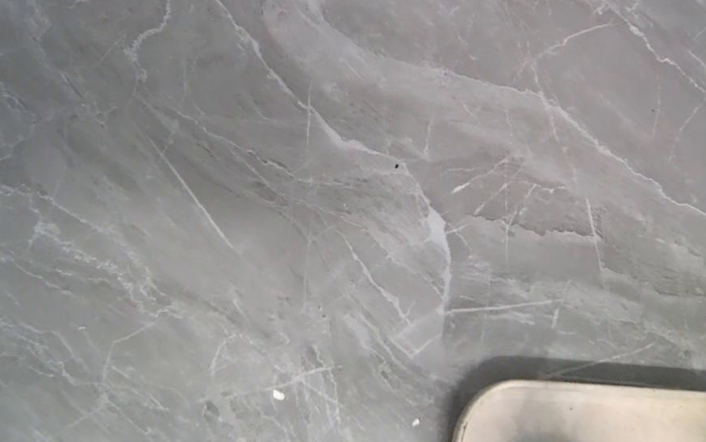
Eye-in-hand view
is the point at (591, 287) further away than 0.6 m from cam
No

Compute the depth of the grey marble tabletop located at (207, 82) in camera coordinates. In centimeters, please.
Approx. 28.0 cm

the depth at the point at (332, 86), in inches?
Approx. 11.7 in

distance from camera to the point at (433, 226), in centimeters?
Approx. 29.7 cm

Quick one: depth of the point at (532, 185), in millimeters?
Approx. 317 mm

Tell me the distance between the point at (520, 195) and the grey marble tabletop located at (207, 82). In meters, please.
Approx. 0.183 m

